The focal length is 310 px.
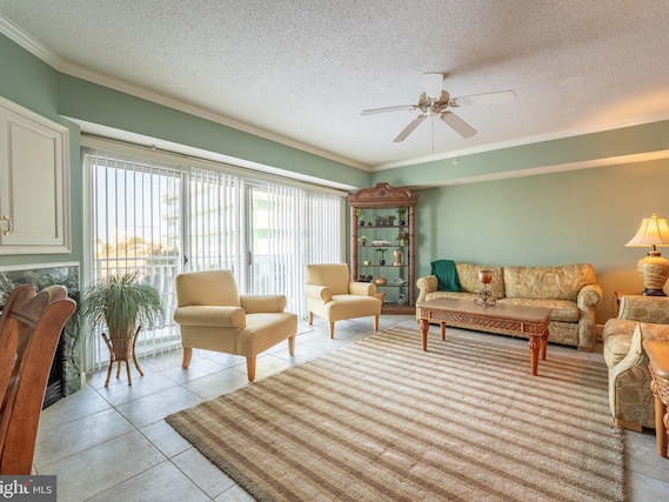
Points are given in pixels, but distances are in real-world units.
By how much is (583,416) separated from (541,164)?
3.04 metres

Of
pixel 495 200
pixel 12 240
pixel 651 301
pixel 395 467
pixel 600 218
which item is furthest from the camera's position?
pixel 495 200

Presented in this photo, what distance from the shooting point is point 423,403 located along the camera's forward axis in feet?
7.27

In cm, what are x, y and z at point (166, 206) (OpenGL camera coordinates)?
(-177, 48, -338)

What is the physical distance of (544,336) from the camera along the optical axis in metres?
2.84

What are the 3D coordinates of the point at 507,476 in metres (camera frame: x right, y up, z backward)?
(0.87, -1.13, -1.49)

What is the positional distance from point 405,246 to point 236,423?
394 cm

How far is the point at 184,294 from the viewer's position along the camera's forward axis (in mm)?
3004

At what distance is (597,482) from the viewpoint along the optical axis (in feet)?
4.66

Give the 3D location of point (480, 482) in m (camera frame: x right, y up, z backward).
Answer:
(0.72, -1.13, -1.47)

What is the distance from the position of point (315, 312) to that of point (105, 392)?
2370 mm

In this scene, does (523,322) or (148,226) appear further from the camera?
(148,226)

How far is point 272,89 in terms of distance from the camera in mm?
2788

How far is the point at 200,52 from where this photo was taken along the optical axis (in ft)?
7.42

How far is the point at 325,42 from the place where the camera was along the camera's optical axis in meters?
2.10

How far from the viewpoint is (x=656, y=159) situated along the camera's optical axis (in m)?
3.41

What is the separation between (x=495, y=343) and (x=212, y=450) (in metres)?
3.08

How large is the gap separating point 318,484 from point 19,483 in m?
1.17

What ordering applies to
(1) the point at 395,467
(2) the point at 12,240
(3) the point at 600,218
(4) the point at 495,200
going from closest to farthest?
(1) the point at 395,467, (2) the point at 12,240, (3) the point at 600,218, (4) the point at 495,200

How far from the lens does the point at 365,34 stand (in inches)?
78.8

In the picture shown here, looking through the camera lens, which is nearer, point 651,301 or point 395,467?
point 395,467

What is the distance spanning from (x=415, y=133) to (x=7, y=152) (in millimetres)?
3620
